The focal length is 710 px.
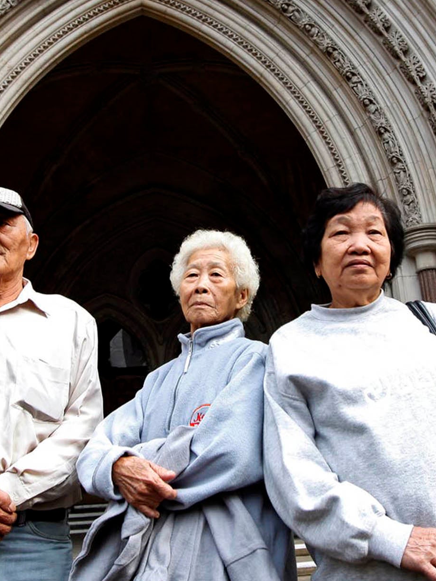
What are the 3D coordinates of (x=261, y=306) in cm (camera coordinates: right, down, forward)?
(75, 27, 1214)

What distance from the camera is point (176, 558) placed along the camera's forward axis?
1.43 meters

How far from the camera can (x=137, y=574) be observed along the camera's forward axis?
1.42m

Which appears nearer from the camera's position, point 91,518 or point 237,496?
point 237,496

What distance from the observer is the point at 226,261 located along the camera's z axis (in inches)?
69.3

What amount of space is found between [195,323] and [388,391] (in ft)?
1.72

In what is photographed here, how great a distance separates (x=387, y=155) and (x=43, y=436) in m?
5.25

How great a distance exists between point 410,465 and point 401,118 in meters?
5.47

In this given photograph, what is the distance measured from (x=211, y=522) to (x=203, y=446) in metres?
0.15

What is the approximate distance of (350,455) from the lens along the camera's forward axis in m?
1.40

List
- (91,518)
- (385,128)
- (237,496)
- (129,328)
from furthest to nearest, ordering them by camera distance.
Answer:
(129,328), (91,518), (385,128), (237,496)

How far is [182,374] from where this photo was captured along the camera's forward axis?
1663mm

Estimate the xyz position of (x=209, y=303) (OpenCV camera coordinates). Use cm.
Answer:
(-2, 3, 171)

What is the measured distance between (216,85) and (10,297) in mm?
9374

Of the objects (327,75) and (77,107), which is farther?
(77,107)

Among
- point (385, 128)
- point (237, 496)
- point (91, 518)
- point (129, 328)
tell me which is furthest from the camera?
point (129, 328)

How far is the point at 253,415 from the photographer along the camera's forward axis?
59.2 inches

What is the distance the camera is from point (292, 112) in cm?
666

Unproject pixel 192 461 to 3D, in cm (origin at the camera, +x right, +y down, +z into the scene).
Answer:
(-5, 34, 142)

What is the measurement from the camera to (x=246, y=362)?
63.1 inches

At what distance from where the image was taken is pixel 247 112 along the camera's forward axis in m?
10.9

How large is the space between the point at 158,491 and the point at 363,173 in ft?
17.8

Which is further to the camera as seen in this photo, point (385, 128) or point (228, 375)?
point (385, 128)
